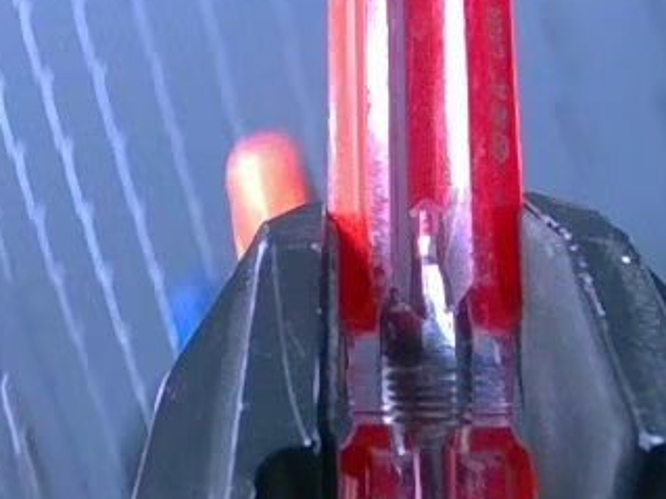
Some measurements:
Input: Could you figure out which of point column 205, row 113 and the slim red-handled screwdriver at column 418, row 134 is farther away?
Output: I think point column 205, row 113.
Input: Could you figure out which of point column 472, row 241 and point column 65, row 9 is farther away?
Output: I think point column 65, row 9.
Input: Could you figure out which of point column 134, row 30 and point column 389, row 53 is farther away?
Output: I think point column 134, row 30.
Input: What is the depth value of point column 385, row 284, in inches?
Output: 3.7 inches, roughly.
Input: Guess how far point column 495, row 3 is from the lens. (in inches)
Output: The depth is 3.8 inches.
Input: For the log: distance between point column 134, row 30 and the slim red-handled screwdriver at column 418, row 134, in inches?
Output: 8.2 inches
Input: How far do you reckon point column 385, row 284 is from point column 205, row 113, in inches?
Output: Looks like 7.8 inches.
